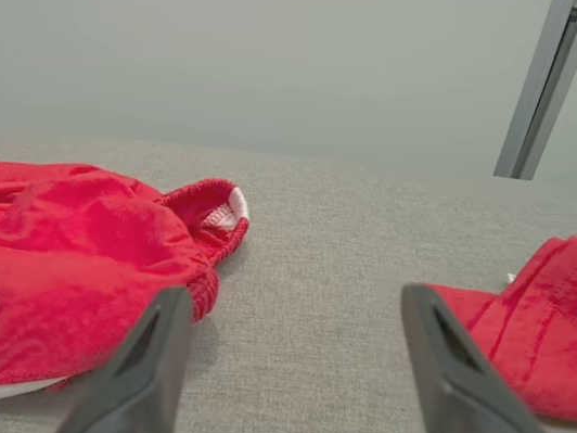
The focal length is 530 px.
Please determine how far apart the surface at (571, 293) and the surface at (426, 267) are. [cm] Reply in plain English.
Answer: Straight-line distance, the surface at (571, 293) to the surface at (426, 267): 7.8 cm.
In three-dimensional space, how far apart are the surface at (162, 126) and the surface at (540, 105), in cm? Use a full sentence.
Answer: Between the surface at (162, 126) and the surface at (540, 105), the distance is 44.5 cm.
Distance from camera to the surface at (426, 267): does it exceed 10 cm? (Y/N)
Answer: Y
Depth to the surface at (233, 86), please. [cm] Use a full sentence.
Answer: The depth of the surface at (233, 86) is 59.8 cm.
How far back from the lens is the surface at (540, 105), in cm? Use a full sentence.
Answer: The camera is separated from the surface at (540, 105) by 62.0 cm.
